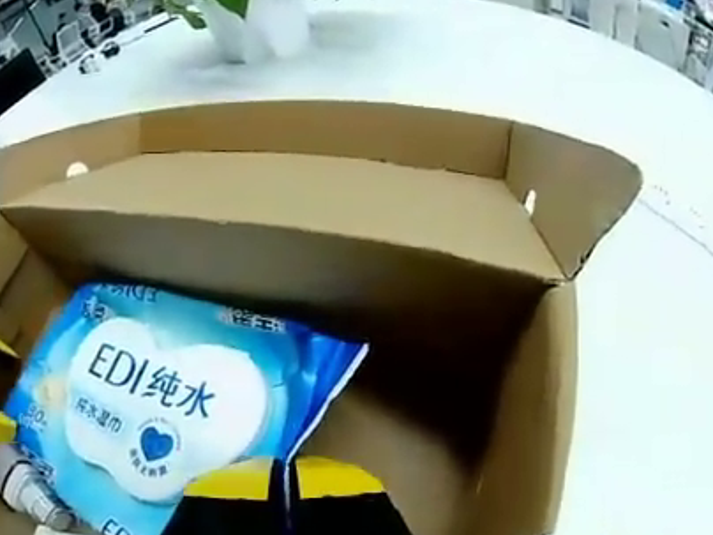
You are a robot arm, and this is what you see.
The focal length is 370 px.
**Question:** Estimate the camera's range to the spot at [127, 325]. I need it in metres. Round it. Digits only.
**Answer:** 0.15

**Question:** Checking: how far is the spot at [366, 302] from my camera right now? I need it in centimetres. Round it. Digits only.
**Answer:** 12

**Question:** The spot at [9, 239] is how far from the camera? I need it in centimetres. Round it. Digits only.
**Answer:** 16

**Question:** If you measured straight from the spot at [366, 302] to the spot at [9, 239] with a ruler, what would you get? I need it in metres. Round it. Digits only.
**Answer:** 0.23

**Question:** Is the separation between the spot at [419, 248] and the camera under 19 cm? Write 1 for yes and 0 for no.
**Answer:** 1

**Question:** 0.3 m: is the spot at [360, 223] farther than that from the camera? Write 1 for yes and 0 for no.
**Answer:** 0

